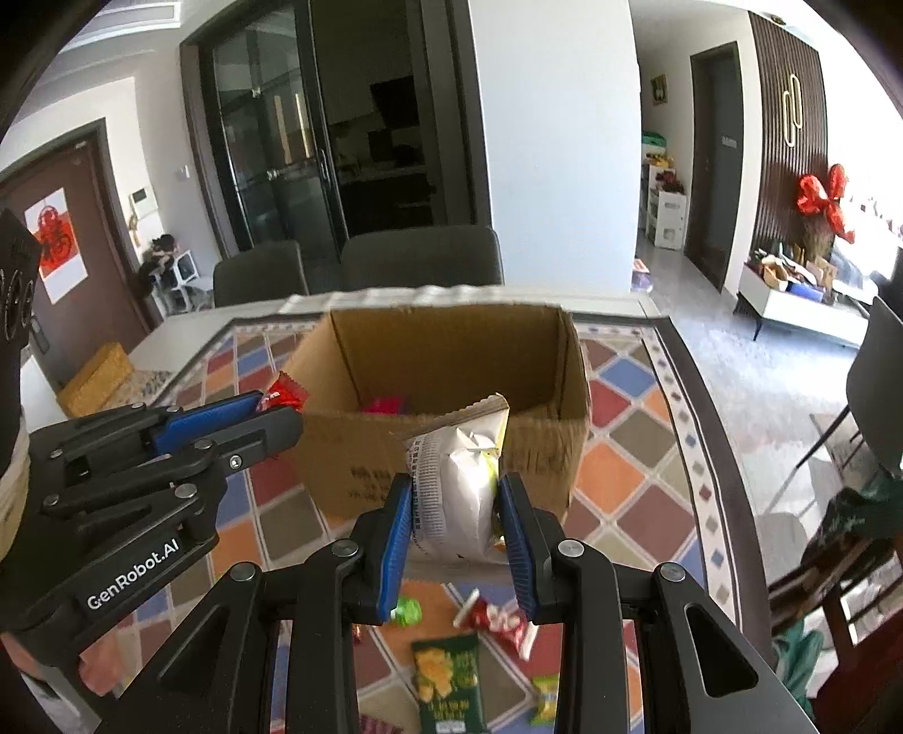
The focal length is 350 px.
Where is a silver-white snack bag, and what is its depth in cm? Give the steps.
Location: (463, 480)
Endpoints: (410, 476), (498, 478)
Size in the image = sqrt((498 - 410)**2 + (478 - 476)**2) = 88 px
Real size ~ 2.8 cm
Depth = focal length * real size / size in the image = 350 * 2.8 / 88 = 11.1 cm
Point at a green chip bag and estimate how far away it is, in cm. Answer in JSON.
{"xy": [449, 678], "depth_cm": 18.9}
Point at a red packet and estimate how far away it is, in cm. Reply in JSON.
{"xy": [497, 616], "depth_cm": 21.8}
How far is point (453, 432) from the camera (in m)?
0.114
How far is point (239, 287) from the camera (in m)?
0.873
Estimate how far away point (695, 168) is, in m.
2.116
